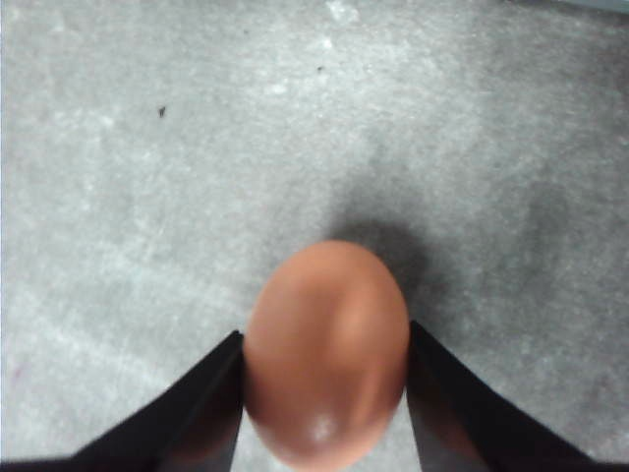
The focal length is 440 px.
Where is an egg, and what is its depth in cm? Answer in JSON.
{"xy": [326, 344], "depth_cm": 9.3}
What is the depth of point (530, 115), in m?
0.126
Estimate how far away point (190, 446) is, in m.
0.079
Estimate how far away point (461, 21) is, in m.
0.131
